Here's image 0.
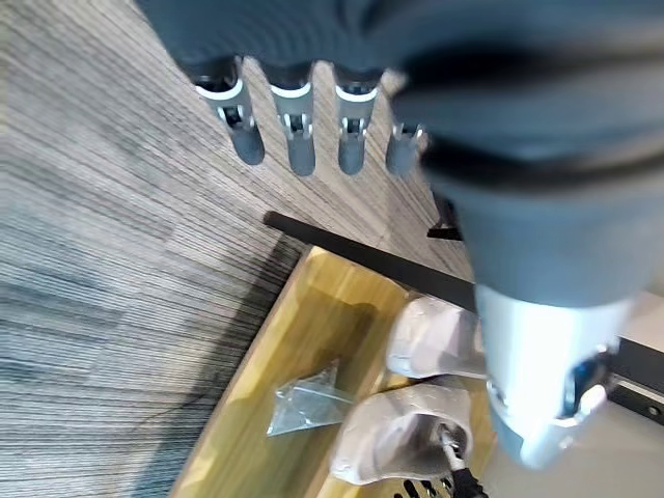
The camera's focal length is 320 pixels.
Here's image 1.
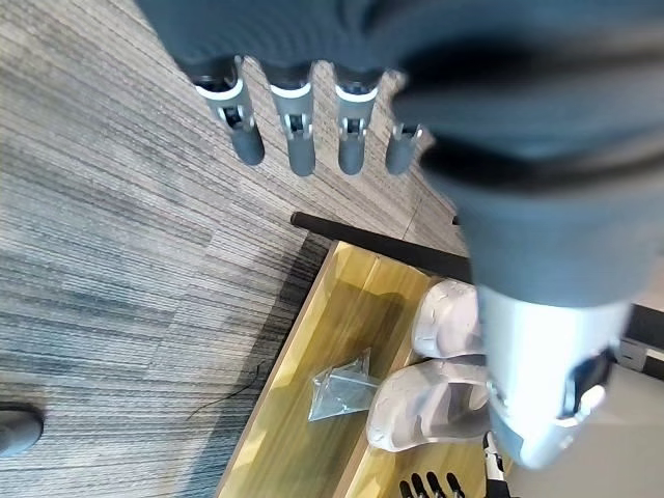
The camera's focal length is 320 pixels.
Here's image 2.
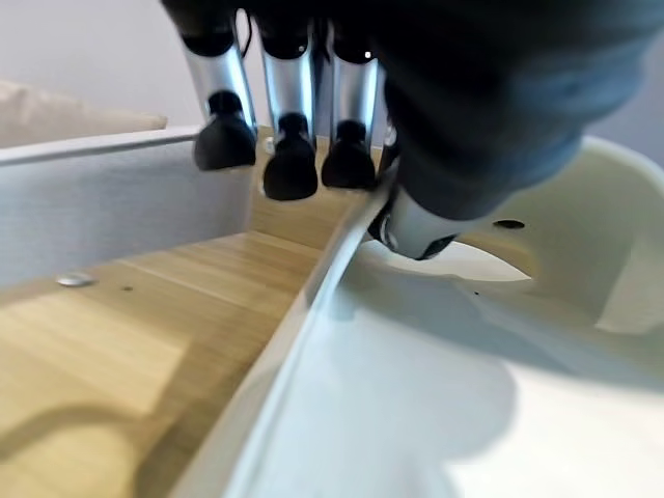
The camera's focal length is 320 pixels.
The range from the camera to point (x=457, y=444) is 12.1cm.
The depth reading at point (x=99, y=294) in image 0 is 40.2cm.
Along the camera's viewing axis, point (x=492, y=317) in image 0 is 10.8cm out.
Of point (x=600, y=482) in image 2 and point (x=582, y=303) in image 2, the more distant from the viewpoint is point (x=582, y=303) in image 2.
